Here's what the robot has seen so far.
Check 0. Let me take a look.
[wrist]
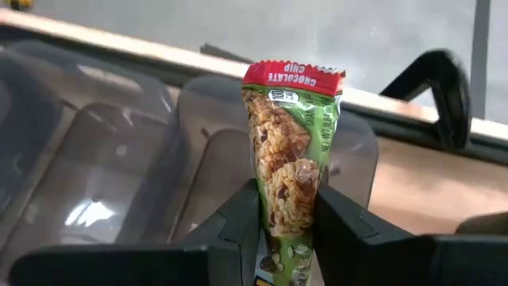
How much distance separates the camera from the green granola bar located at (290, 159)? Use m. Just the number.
0.093
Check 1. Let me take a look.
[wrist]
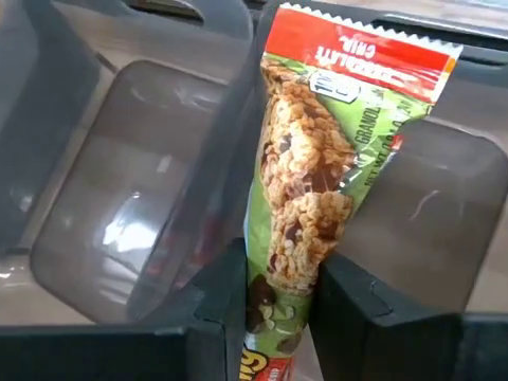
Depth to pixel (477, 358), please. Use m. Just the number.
0.037
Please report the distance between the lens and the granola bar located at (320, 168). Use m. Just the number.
0.084
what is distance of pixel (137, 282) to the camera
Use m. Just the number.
0.217
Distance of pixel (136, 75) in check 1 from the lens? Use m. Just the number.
0.245
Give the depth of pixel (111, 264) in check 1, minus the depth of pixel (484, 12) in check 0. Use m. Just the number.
-1.053
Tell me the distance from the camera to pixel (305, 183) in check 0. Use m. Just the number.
0.092
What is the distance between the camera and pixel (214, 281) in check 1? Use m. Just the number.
0.074
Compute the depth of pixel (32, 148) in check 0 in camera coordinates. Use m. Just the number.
0.232
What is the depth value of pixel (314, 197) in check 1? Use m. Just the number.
0.085
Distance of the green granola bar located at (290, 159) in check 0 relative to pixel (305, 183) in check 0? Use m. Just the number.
0.010
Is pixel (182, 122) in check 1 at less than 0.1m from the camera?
no
